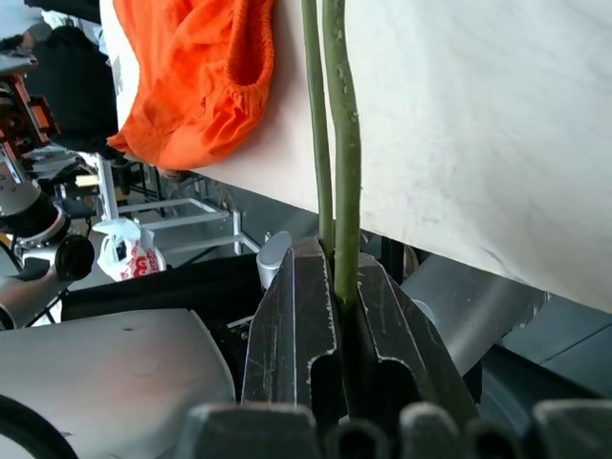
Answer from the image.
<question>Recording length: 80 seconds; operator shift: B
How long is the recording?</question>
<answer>The recording is 80 seconds long.</answer>
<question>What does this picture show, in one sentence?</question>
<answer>It shows a close view of a dark gripper with green stems between its jaws, beside a pale table with orange cloth on it in a workshop-like room.</answer>
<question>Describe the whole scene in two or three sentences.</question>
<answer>A dark gripper points toward a pale tabletop, with two long green stems running up from between its jaws. A crumpled bright orange piece of fabric lies on the table. Behind it is a cluttered workspace with metal frames, robot arm parts and a white plastic bag with red markings.</answer>
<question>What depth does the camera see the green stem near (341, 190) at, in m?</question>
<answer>0.066 m.</answer>
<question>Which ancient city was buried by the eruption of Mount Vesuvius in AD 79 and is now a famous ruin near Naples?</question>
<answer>Pompeii</answer>
